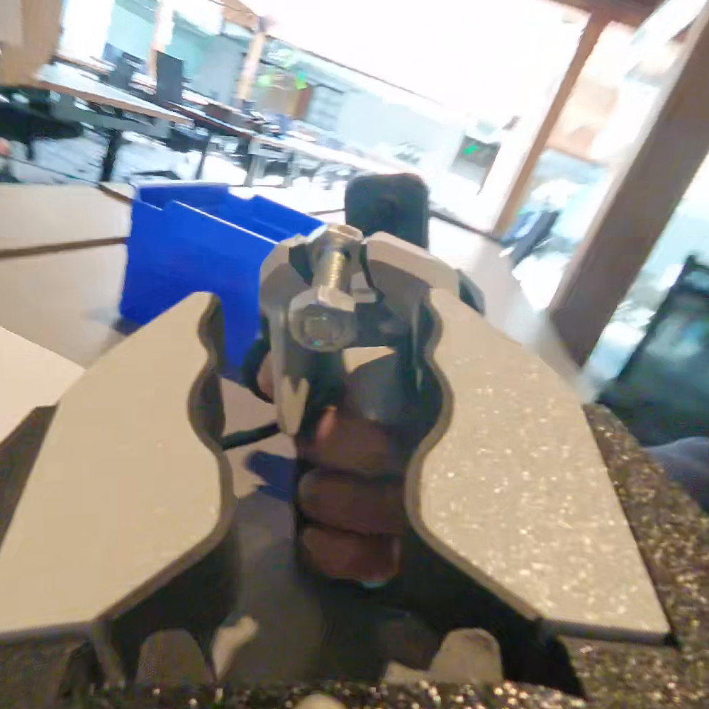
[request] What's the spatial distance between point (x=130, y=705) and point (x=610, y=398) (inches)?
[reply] Approximately 60.4 in.
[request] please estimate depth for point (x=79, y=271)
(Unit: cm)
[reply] Approximately 49.4 cm.
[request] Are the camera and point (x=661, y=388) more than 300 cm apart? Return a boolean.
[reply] False
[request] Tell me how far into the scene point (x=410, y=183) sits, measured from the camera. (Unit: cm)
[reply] Approximately 29.5 cm.
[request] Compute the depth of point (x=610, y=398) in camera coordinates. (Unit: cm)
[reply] Approximately 144.3 cm.
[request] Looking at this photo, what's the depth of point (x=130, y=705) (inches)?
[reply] Approximately 2.0 in.
